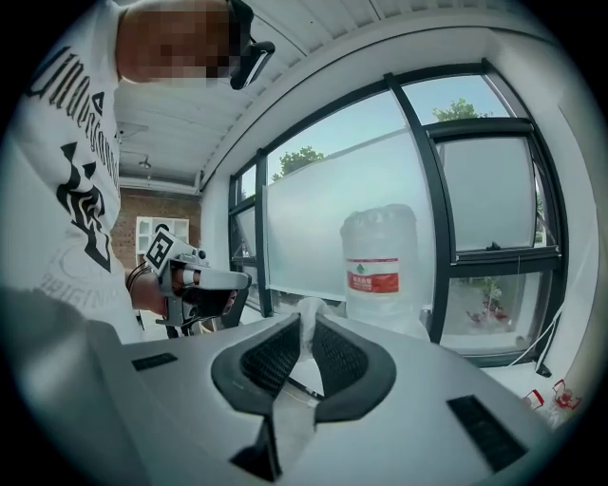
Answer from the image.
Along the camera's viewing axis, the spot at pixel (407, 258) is 36.3 centimeters out.
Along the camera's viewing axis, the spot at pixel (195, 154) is 181.9 centimeters out.
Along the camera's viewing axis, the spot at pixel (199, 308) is 21.0 centimeters out.
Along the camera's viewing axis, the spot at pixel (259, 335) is 7.0 centimeters out.
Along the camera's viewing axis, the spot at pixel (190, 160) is 193.9 centimeters out.
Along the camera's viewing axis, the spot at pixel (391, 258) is 36.9 centimeters out.
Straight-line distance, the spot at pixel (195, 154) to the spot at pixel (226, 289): 284.7 centimeters.
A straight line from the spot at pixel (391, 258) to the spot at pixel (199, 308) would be 46.8 centimeters long.
